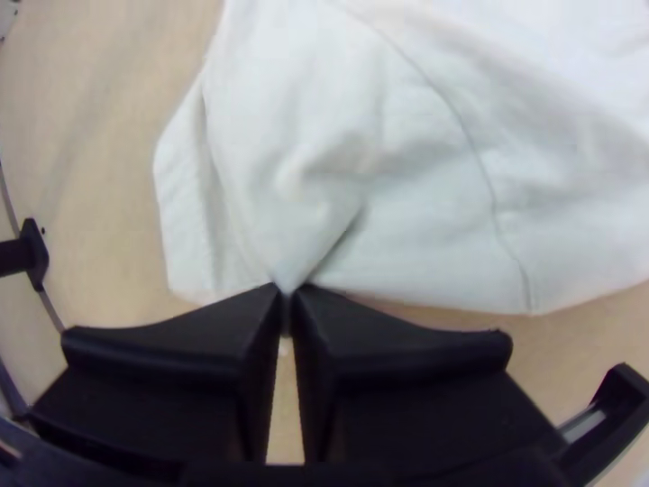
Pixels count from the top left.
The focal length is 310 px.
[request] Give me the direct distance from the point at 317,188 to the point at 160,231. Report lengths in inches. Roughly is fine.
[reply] 3
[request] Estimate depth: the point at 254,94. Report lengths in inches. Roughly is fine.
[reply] 4
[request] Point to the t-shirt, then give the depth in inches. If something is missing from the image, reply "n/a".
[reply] 415,198, 4 inches
